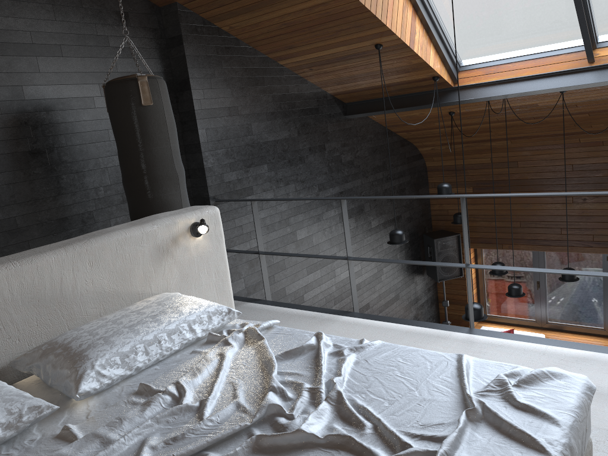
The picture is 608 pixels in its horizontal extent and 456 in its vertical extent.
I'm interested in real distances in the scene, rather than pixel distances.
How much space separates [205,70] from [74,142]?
4.49 ft

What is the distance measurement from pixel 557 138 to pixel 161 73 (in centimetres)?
514

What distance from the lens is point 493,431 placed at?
1.42 m

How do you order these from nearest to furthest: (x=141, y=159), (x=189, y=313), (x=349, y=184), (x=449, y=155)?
(x=189, y=313) → (x=141, y=159) → (x=349, y=184) → (x=449, y=155)

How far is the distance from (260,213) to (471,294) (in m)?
2.41

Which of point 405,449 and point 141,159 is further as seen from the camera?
point 141,159

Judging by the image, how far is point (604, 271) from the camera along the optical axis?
25.1 feet

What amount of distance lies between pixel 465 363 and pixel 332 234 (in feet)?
15.1

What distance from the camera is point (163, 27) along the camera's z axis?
458 centimetres

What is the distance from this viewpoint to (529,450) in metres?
1.33

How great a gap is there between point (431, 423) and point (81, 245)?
1708 mm

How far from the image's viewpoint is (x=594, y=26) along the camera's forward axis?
4713mm

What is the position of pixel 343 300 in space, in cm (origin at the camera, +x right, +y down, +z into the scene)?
(49, 91, 654)

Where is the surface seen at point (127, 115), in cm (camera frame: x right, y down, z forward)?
(-115, -73, 345)

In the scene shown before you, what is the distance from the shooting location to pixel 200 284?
2933mm

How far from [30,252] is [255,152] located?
312 centimetres

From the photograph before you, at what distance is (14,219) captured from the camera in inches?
141

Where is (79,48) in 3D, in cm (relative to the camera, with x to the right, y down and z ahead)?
(-169, -134, 395)

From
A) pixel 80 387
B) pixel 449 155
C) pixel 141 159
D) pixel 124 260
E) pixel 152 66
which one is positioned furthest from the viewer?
pixel 449 155

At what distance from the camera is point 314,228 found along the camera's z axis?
19.8 ft

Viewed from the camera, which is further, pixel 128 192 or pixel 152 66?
pixel 152 66

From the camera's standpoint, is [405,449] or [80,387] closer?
[405,449]

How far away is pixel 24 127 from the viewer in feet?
11.9
